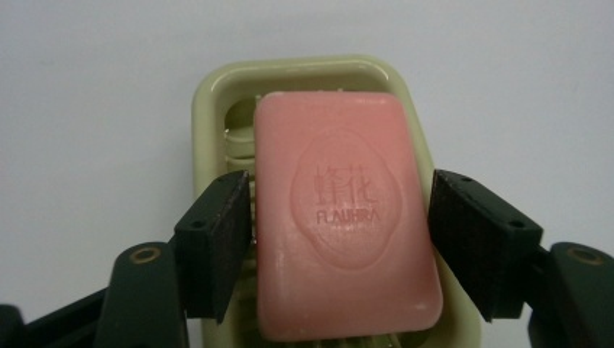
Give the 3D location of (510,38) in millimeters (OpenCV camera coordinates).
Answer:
(120, -80, 185)

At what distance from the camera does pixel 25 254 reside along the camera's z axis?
120mm

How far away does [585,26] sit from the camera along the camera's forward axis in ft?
0.637

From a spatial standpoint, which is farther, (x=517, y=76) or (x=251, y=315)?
(x=517, y=76)

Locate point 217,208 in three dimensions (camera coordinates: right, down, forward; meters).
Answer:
(-0.021, 0.008, 0.073)

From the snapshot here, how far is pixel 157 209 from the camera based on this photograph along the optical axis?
0.428 ft

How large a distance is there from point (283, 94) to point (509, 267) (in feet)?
0.236

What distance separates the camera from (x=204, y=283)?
6.6cm

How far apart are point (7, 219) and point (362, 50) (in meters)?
0.178

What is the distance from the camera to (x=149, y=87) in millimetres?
150

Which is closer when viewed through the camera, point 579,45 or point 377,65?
point 377,65

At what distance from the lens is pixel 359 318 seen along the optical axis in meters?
0.077

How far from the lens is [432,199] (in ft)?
0.299

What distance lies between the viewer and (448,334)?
0.322ft

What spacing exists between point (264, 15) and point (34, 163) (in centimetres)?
13.1

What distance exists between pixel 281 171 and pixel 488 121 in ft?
0.424

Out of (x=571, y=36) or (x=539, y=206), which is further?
(x=571, y=36)

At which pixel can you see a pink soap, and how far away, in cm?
(345,218), 8.2 cm
